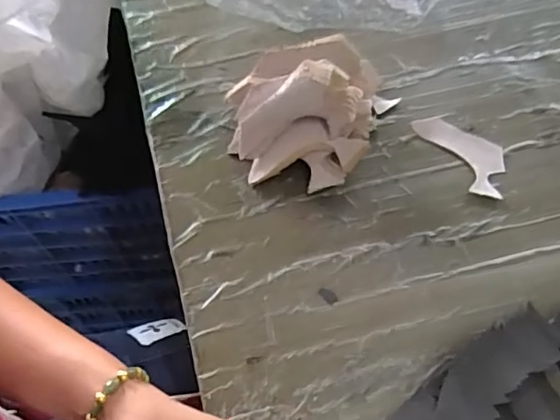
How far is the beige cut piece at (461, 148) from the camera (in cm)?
48.5
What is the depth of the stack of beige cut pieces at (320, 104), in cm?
46.3
